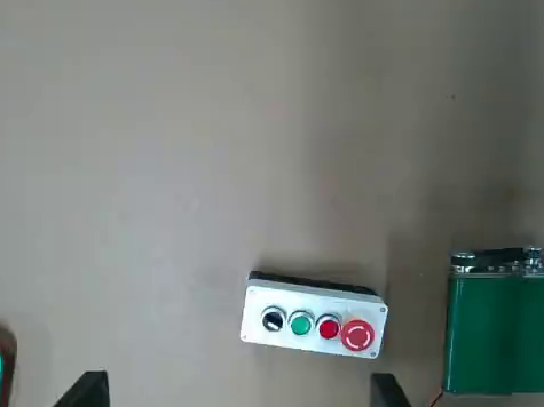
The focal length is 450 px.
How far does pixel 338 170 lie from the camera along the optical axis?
1.873ft

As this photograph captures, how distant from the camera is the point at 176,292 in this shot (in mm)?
585

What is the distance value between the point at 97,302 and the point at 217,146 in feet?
0.863

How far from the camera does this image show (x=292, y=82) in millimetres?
558

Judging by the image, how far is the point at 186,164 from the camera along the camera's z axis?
56.7 centimetres

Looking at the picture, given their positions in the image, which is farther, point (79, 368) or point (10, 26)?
point (79, 368)

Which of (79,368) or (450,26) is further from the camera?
(79,368)

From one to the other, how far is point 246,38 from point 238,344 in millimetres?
396

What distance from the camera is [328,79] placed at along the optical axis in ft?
1.832

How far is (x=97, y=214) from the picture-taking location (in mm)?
572

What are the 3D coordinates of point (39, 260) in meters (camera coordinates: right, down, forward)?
(-0.308, 0.075, 0.577)

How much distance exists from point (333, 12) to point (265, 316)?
0.373 meters

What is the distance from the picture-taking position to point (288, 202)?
1.884 feet

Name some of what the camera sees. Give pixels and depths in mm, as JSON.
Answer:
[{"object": "control box", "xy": [313, 319], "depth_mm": 520}]

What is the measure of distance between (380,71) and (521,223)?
0.272 metres

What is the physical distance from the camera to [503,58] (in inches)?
22.04

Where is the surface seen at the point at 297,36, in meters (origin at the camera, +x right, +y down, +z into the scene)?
(0.030, -0.202, 0.552)
